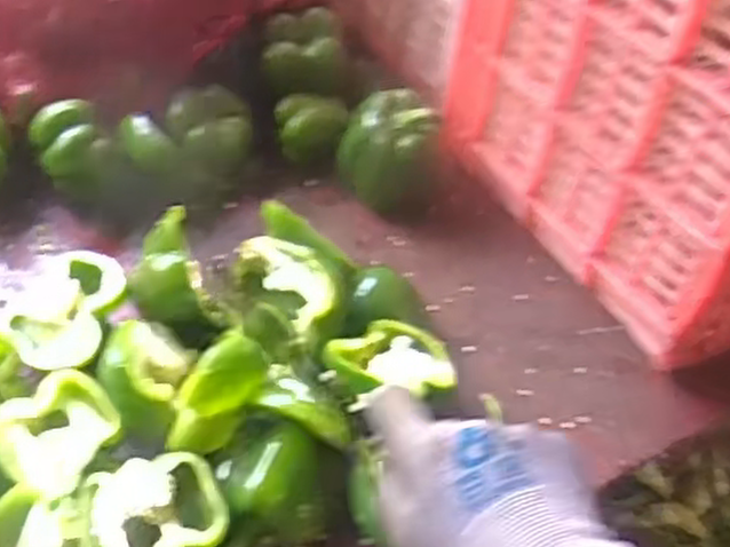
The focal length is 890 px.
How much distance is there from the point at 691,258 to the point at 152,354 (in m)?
0.373

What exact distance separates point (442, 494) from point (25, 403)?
0.312 meters

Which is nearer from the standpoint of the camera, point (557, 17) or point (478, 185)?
point (557, 17)

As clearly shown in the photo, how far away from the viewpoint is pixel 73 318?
621mm

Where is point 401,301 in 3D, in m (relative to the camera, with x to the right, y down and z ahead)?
(0.024, 0.025, 0.713)

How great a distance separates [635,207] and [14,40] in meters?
0.520

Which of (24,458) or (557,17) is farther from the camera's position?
(557,17)

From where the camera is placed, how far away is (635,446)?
0.665 metres

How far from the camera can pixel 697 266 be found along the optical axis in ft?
2.153

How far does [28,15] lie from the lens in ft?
2.492

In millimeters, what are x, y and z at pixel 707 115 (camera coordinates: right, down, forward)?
(205, -93, 610)

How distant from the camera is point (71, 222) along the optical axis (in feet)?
2.505

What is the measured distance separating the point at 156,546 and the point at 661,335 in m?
0.399

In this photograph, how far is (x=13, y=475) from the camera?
530mm

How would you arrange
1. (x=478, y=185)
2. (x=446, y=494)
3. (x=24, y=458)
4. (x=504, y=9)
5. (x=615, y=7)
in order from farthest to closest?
1. (x=478, y=185)
2. (x=504, y=9)
3. (x=615, y=7)
4. (x=24, y=458)
5. (x=446, y=494)

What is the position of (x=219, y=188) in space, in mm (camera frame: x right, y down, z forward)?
(-133, -74, 801)

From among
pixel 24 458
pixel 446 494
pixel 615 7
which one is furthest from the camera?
pixel 615 7

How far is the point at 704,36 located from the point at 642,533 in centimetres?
40.1

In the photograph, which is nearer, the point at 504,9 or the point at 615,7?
the point at 615,7

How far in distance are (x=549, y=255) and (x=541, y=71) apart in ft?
0.475

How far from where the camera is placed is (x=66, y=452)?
21.26 inches

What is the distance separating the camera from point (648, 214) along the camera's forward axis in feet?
2.203

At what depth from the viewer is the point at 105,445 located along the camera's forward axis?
1.810 feet
